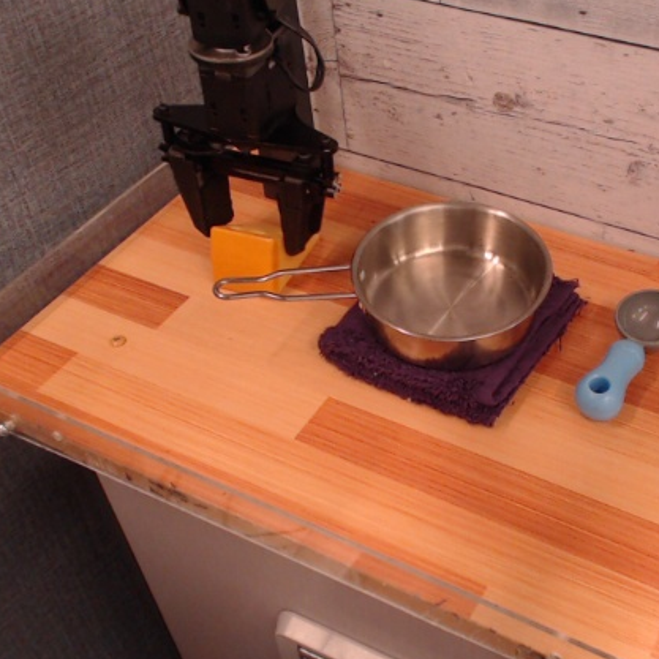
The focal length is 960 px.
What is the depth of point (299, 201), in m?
0.488
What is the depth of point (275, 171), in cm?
49.3
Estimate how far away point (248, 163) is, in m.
0.497
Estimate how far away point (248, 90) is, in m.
0.460
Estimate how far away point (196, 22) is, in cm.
44.2
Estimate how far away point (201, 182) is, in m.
0.511
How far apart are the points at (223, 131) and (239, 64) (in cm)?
4.4
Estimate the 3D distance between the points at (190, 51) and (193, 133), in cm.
6.1
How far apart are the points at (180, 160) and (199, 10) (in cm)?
8.6
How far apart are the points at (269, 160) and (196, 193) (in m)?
0.045
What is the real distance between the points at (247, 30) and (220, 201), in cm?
11.7
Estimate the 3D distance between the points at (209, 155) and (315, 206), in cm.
6.0
